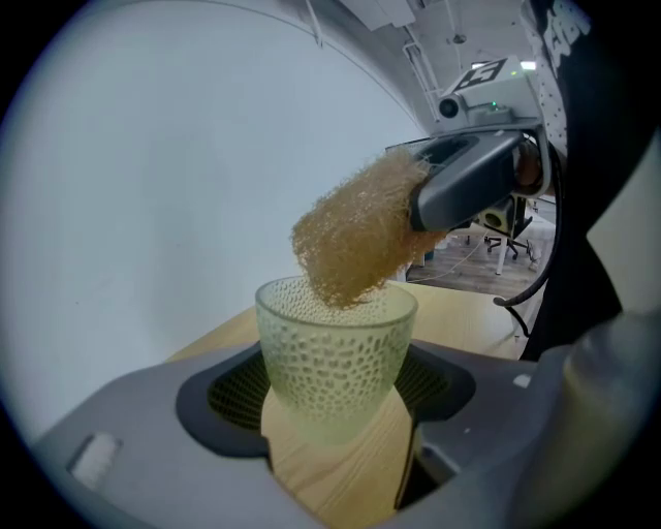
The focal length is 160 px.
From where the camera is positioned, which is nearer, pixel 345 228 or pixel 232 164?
pixel 345 228

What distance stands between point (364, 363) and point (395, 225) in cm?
7.0

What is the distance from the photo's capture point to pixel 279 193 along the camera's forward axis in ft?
1.546

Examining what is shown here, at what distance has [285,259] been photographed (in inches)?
20.59

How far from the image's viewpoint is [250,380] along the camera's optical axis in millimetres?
76

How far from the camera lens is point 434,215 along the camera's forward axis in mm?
64

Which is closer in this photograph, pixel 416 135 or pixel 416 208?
pixel 416 208

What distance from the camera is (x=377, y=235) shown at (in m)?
0.071

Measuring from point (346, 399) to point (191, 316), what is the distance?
1.428 ft

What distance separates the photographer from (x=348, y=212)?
0.237 ft

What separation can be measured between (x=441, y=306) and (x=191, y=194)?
2.028 ft

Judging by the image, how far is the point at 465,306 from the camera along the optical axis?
9.75 inches

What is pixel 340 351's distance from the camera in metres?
0.066

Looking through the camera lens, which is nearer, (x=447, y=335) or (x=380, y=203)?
(x=380, y=203)

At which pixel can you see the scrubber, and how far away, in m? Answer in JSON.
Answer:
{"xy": [356, 238], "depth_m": 0.072}

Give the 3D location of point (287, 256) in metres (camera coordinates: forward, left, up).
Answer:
(0.527, 0.147, 0.026)

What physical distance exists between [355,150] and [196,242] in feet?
2.802

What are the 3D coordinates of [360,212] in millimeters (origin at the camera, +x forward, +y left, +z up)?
(70, -15, 24)
